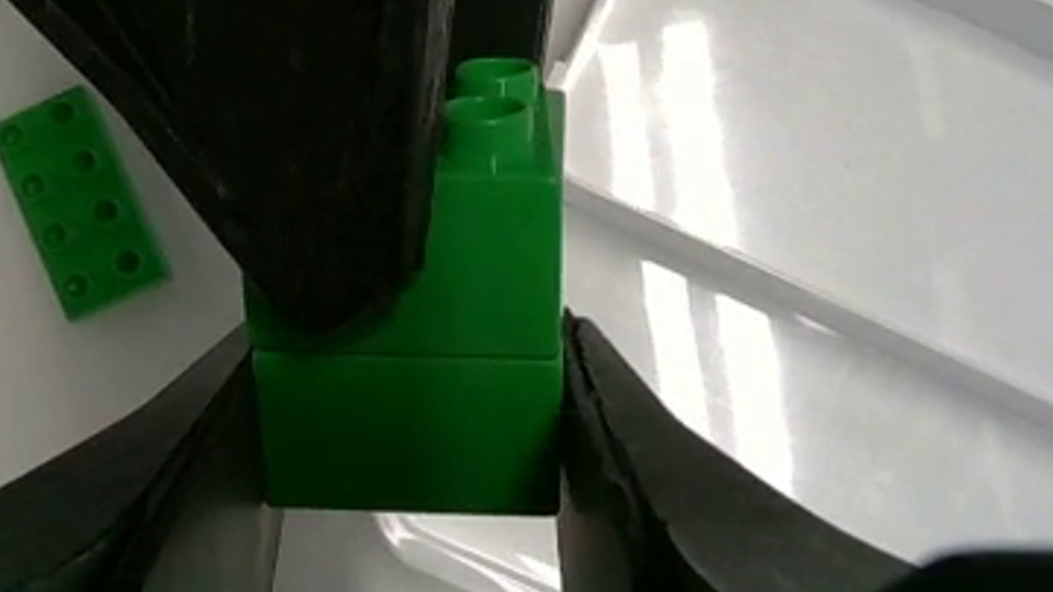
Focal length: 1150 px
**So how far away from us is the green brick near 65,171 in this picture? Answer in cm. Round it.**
34 cm

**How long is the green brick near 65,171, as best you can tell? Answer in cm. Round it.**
6 cm

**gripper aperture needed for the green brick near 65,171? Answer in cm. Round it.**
3 cm

